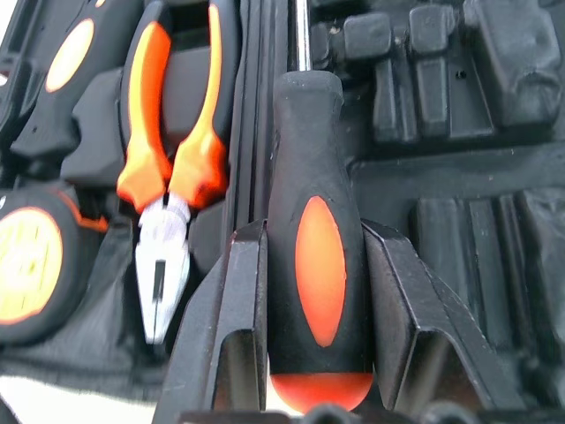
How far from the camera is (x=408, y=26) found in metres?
0.124

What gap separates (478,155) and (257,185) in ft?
0.243

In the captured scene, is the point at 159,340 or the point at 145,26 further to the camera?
the point at 145,26

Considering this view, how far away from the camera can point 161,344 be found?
0.113 metres

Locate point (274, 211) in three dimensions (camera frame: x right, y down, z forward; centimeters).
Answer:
(-0.2, 0.0, 8.2)

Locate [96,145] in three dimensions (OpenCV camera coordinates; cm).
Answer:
(-7.7, -2.8, 14.2)

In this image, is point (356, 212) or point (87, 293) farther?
point (87, 293)

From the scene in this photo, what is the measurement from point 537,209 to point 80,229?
0.153 meters

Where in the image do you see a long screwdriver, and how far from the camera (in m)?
[319, 229], 0.077 m

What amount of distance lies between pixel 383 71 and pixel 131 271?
0.114 m

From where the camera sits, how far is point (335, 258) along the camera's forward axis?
0.244 feet

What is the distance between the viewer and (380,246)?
0.074 metres

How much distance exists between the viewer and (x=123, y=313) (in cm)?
11.8

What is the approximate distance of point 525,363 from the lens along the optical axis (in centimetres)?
8.8

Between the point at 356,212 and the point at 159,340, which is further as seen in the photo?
the point at 159,340

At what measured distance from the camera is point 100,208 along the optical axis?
144mm

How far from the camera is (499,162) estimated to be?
0.112m
